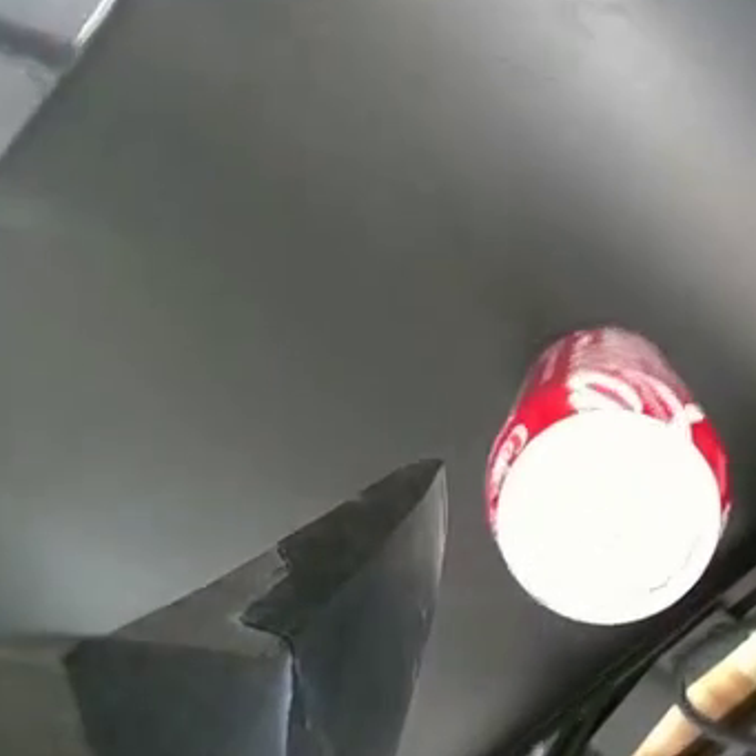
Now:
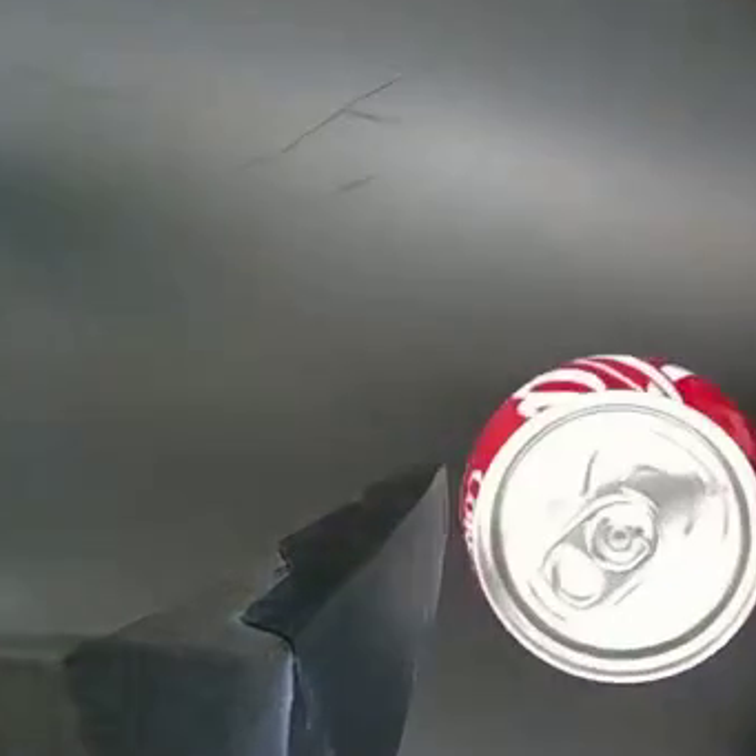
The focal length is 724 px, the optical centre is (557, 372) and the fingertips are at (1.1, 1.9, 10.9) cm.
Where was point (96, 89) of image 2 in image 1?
out of view
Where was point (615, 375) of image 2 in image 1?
[652, 402]
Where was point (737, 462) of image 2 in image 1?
[711, 494]
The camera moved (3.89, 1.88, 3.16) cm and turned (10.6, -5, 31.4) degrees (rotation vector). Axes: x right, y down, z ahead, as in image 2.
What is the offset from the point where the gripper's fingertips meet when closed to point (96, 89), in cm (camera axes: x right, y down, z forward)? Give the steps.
In image 1: out of view, so can't triangulate
Depth ~ 26.3 cm
Right of the camera ~ -17.0 cm
Down from the camera ~ -10.4 cm
From the fingertips = (right, down, depth) - fingertips = (-17.0, -10.4, 26.3) - (1.1, 1.9, 10.9) = (-18.1, -12.3, 15.4) cm
Between the fingers? no
